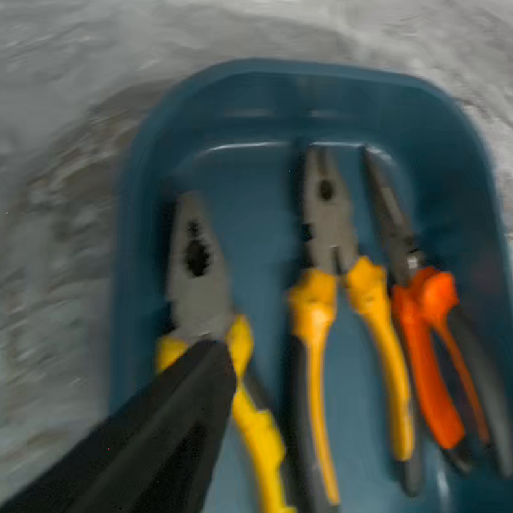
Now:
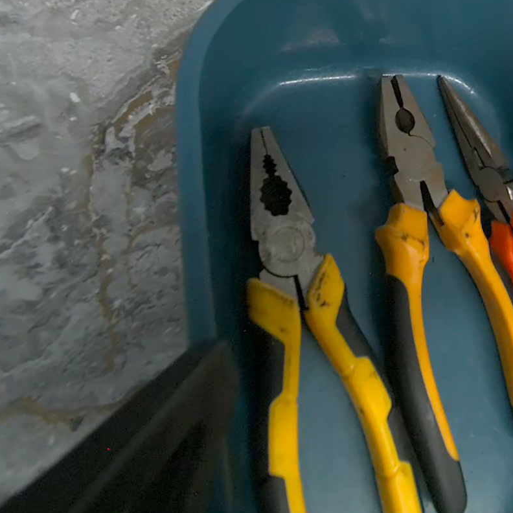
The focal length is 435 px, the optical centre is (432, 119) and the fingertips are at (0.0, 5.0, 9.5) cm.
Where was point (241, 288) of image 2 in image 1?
[153, 345]
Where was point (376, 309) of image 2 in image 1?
[279, 367]
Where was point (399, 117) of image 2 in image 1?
[321, 186]
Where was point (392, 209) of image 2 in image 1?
[304, 272]
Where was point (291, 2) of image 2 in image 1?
[236, 85]
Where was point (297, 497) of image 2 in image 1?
out of view
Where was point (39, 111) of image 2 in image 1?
out of view
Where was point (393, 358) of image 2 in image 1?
[289, 412]
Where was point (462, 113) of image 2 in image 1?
[379, 184]
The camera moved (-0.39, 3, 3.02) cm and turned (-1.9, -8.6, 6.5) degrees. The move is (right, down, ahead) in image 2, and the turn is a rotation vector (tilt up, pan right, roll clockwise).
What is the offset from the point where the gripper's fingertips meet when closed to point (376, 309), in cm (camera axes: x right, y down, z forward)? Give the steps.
Same point in image 1: (279, 367)
Lens distortion: small, but non-square pixels can throw off triangulation
Estimated depth ≈ 18.2 cm
Right of the camera ≈ -2.3 cm
Down from the camera ≈ 7.5 cm
From the fingertips = (right, down, depth) - fingertips = (-2.3, 7.5, 18.2) - (0.0, 5.0, 9.5) = (-2.3, 2.5, 8.7) cm
Between the fingers? no
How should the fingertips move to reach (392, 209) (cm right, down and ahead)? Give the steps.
Same point in image 1: (304, 272)
Lens distortion: small, but non-square pixels can throw off triangulation
Estimated depth ≈ 18.7 cm
Right of the camera ≈ -1.7 cm
Down from the camera ≈ 3.6 cm
From the fingertips = (right, down, depth) - fingertips = (-1.7, 3.6, 18.7) - (0.0, 5.0, 9.5) = (-1.7, -1.4, 9.2) cm
Between the fingers? no
